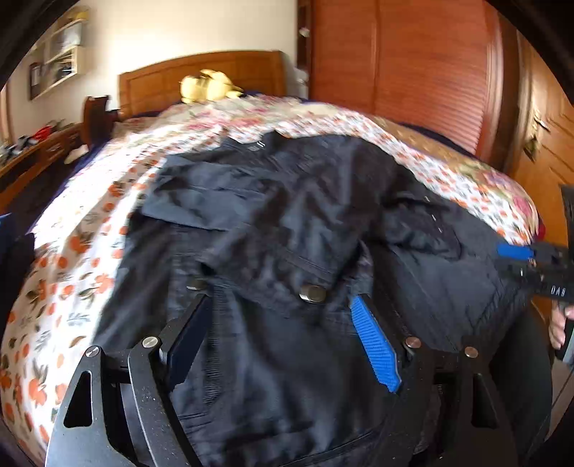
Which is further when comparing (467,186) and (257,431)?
(467,186)

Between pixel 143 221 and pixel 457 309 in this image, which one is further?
pixel 143 221

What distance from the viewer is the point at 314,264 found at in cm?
17.4

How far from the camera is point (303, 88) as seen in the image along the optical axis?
1737 millimetres

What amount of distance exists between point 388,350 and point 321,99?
1.754m

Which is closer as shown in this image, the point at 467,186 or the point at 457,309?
the point at 457,309

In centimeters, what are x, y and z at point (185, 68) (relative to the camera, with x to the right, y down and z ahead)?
(-75.6, -136.7, 122.6)

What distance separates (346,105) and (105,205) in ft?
4.626

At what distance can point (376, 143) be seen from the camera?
59.0 centimetres

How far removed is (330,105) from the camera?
91.8 cm

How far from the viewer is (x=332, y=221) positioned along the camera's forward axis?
20.4 centimetres

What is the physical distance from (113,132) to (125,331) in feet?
4.910

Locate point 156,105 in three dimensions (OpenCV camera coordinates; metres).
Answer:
(-0.969, -1.055, 1.279)

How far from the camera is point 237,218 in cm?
26.3

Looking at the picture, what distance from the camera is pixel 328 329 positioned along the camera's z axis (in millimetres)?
136

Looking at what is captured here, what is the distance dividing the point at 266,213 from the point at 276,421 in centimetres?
17.2

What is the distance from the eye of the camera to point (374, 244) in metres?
0.210
